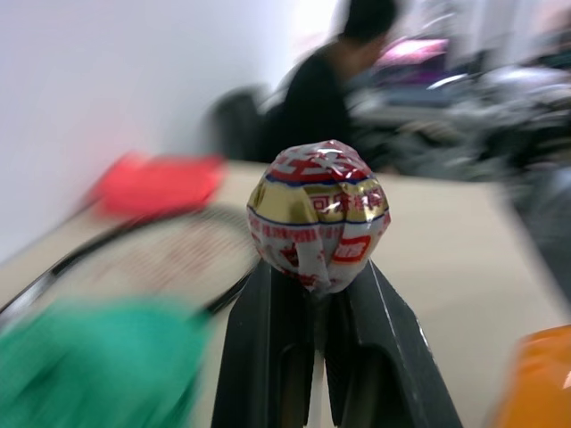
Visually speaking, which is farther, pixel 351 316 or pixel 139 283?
pixel 139 283

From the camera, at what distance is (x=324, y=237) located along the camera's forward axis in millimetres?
63

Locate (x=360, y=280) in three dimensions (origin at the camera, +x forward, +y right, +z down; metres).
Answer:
(0.069, 0.015, 0.013)

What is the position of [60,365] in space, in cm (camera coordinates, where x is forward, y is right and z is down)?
(28.8, -18.6, 12.5)

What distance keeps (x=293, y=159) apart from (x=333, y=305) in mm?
30

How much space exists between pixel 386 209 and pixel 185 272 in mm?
448

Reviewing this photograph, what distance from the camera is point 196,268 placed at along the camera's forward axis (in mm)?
484

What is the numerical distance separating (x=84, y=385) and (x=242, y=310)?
0.973 feet

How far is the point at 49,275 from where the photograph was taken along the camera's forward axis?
1.576 ft

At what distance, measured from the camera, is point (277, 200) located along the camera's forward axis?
6.5 cm

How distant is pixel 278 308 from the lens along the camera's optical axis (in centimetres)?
6.2

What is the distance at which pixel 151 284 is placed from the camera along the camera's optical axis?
45.8 cm

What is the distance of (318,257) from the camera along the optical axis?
6.4 cm

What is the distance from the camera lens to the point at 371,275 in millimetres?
70

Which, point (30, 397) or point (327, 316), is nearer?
point (327, 316)

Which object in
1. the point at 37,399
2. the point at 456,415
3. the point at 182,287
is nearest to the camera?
the point at 456,415

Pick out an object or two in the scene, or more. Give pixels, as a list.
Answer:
- person (330, 89)
